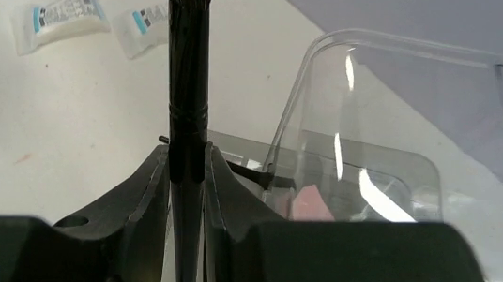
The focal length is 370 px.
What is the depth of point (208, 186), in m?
0.100
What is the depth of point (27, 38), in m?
0.709
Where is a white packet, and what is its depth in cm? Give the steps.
Pixel: (73, 16)
Endpoints: (14, 33), (101, 8)
Apparent size = √((101 - 14)² + (33 - 8)²) = 91 px
True size ≈ 18.0 cm
Depth = focal length × true size / apparent size = 370 × 18.0 / 91 = 73.2 cm
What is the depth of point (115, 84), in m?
0.657
